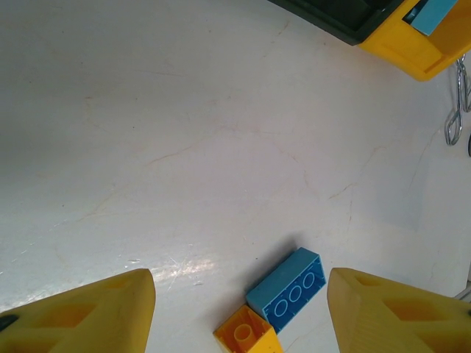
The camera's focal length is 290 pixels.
Input: How far left or right should I steer the arm to line up with the yellow lego seen at 246,338? (Unit: millimeters) Reply in plain English.
Output: Maybe 5 millimetres right.
Input: so is the blue lego seen at 288,289 left of the tool tip or what
Reply YES or NO.
Output: NO
Input: From the gripper's perspective, how far above or below its aim is the yellow lego seen at 246,338? (Unit: millimeters) Reply in plain English.
Output: The yellow lego seen at 246,338 is 111 millimetres down.
Input: How far from the camera would you say the yellow lego seen at 246,338 is? (Unit: millimeters) Reply in plain English.
Output: Close to 194 millimetres.
Input: Gripper-frame vertical error to the blue lego seen at 288,289? (Unit: millimeters) Reply in plain English.
Output: Nudge it 97 millimetres down.
